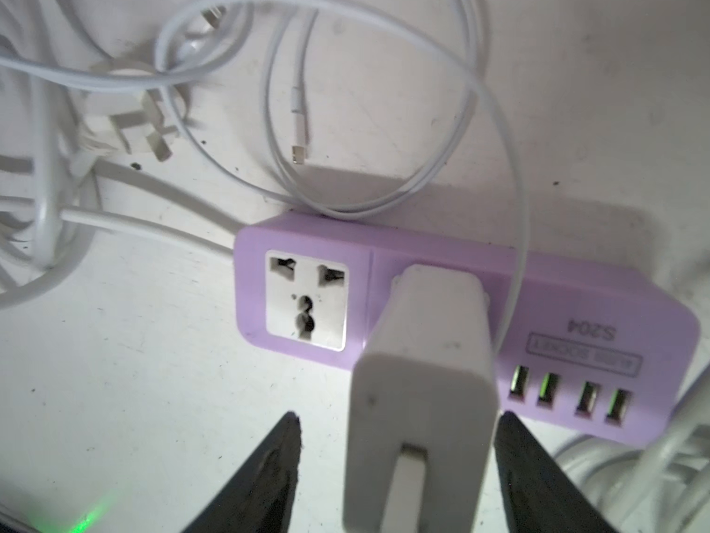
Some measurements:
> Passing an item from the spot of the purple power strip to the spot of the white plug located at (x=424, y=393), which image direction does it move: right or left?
left
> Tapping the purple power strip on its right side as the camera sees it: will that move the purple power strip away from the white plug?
no
